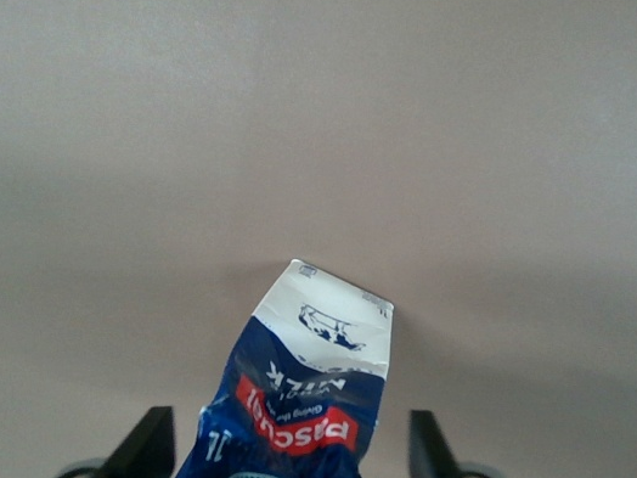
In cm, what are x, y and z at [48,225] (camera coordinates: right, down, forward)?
(-19.3, -0.9, 33.7)

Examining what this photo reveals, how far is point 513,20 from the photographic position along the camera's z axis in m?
0.27

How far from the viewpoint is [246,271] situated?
0.32 metres

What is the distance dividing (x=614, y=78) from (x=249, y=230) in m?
0.24

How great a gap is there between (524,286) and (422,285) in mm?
64

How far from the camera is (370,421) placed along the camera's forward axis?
0.562 feet

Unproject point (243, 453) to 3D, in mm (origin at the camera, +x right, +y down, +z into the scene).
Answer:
(-22, 64, 138)

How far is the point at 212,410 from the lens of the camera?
14.0 centimetres

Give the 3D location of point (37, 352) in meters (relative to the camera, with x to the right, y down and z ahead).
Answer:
(-0.215, 0.087, 0.358)

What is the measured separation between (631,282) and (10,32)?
16.94 inches

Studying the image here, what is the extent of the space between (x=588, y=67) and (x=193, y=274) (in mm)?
278

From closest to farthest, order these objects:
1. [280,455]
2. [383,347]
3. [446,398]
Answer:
[280,455] < [383,347] < [446,398]

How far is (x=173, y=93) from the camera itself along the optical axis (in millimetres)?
306

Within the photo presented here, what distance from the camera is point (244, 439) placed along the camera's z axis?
14.0cm

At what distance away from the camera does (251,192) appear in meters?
0.31

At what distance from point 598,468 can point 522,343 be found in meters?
0.11

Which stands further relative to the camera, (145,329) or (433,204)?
(145,329)

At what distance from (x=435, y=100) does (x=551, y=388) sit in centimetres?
20.3

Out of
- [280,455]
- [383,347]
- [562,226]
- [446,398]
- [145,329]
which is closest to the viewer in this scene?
[280,455]

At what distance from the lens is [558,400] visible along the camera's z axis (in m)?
0.31

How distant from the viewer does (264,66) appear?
295mm

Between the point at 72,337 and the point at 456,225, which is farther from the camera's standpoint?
the point at 72,337

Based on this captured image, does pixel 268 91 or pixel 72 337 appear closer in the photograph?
pixel 268 91
